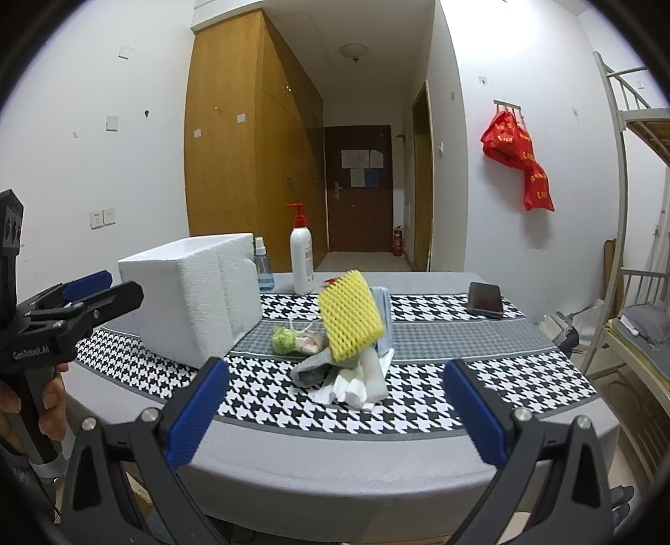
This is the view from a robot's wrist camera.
What's the 3D distance the surface at <375, 123> to the surface at <180, 364>? -> Approximately 4.12 meters.
distance from camera to the surface at <172, 225>? -> 1.45 meters from the camera.
Which is the far one, the surface at <180, 364> or the surface at <189, 95>? -> My answer is the surface at <189, 95>.
which one closer to camera, the surface at <256, 412> or the surface at <447, 247>? -> The surface at <256, 412>, by the look of it.
Give me the direct distance from the surface at <172, 225> to the surface at <487, 449>. -> Straight line: 1.87 meters.
Camera-to-surface at <487, 449> range? -> Its depth is about 0.06 meters.
What distance is the surface at <375, 123> from the camera at? -> That's 3.38 meters.
